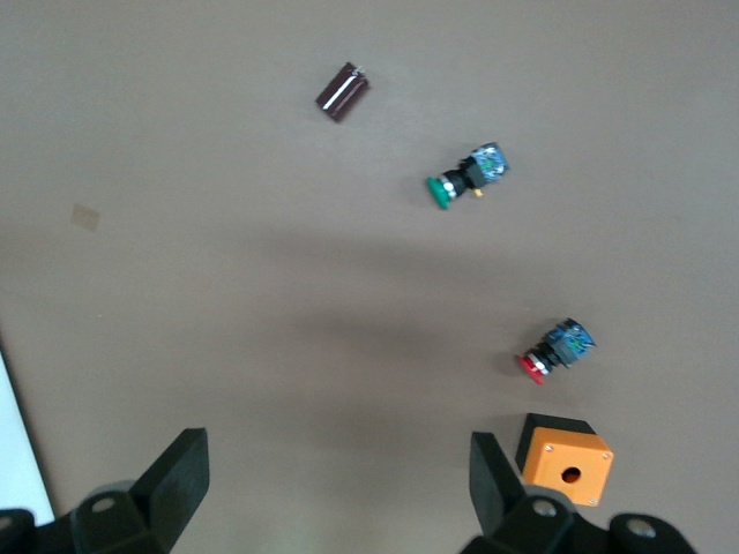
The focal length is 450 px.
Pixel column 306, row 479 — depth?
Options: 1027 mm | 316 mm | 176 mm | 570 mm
570 mm
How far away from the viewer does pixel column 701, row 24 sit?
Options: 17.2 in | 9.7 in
17.2 in
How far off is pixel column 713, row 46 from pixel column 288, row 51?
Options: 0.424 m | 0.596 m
0.424 m
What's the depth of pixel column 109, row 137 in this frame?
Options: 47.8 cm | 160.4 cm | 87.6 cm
47.8 cm
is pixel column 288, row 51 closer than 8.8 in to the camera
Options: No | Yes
No
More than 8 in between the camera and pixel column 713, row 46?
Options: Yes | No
Yes
